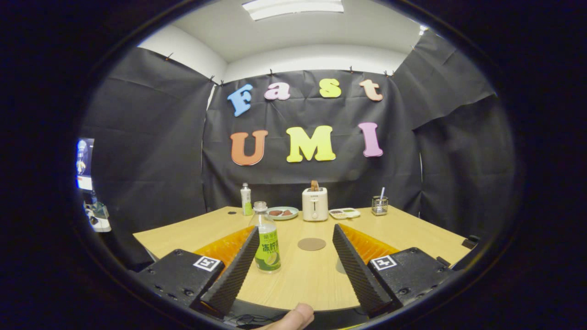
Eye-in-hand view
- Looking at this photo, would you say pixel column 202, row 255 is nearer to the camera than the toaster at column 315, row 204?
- yes
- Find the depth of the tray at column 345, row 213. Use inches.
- about 29.3 in
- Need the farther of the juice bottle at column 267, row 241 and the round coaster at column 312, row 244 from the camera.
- the round coaster
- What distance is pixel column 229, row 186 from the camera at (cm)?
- about 105.8 cm
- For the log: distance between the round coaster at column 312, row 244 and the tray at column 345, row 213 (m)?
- about 0.369 m
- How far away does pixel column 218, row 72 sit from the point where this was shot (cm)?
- about 130.5 cm
